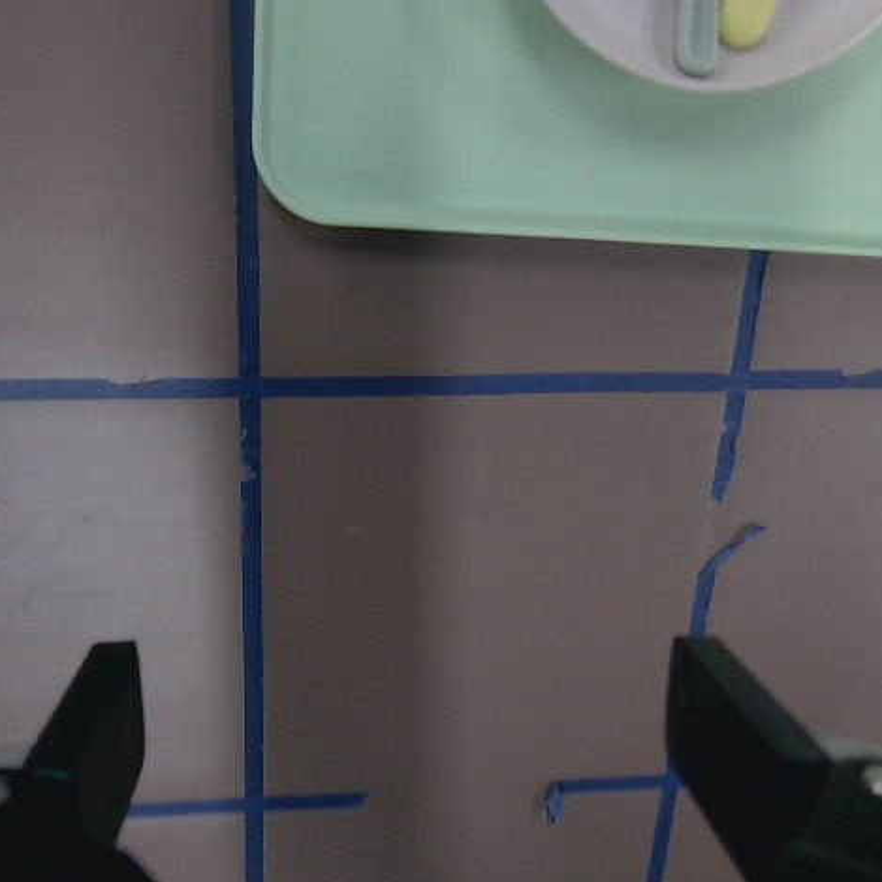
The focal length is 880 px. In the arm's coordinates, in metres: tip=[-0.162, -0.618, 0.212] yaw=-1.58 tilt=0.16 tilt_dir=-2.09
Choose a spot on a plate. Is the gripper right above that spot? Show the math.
Plate: pixel (630, 32)
Going straight down, the gripper lands at: (298, 379)
Offset right in the picture ≈ 0.142 m
Offset up in the picture ≈ 0.142 m
Picture right, in the arm's axes = (cos(yaw), sin(yaw)) = (cos(-1.58), sin(-1.58)) = (-0.009, -1.000)
Picture up, in the arm's axes = (-sin(yaw), cos(yaw)) = (1.000, -0.009)
Move = offset right × picture right + offset up × picture up = 0.142 × (-0.009, -1.000) + 0.142 × (1.000, -0.009) = (0.141, -0.143) m
New position = tip + move = (-0.162, -0.618) + (0.141, -0.143) = (-0.021, -0.761) m
Distance to move = √(0.141² + (-0.143)²) = 0.201 m
Lined up (within 0.02 m)? 0.201 ≥ 0.02, so no
